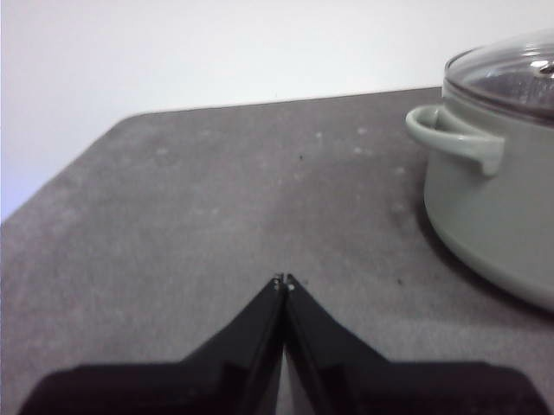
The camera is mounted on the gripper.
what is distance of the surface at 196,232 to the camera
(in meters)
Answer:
About 0.402 metres.
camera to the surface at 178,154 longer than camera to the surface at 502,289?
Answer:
Yes.
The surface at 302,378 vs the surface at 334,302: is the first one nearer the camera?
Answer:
Yes.
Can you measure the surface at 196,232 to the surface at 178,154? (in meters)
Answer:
About 0.227 metres.
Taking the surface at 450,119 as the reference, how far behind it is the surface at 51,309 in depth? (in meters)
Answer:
About 0.049 metres.
